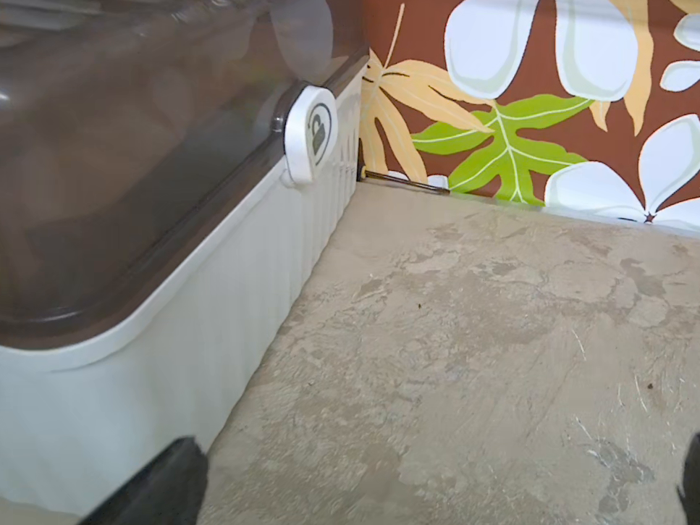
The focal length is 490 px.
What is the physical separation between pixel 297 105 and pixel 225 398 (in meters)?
0.156

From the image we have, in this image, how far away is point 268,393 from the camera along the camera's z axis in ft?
1.084

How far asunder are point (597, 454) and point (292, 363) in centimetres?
19.8

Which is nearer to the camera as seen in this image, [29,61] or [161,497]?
[161,497]

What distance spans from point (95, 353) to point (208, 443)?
117 mm

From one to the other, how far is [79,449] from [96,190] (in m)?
0.106

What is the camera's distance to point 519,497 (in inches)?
10.60

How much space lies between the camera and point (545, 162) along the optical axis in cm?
48.3

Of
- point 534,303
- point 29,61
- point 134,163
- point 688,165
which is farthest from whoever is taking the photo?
point 688,165

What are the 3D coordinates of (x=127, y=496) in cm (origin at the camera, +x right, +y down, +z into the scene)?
(-3.3, 3.3, 9.1)

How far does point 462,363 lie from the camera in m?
0.336

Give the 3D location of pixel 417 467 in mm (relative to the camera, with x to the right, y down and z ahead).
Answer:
(41, 105, 287)

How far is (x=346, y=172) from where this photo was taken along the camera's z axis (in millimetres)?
430

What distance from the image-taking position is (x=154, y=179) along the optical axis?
0.668 ft

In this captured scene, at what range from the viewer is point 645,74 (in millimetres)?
398

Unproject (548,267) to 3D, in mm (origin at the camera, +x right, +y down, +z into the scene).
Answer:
(174, 4, 404)

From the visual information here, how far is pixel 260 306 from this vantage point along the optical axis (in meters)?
0.309

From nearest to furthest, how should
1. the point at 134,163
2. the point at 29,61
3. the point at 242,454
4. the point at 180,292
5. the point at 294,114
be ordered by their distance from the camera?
the point at 29,61, the point at 134,163, the point at 180,292, the point at 294,114, the point at 242,454

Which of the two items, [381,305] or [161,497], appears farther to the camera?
[381,305]

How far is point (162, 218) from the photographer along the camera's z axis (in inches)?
8.40

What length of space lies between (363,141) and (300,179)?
0.261 metres

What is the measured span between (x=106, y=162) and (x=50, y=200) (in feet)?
0.065
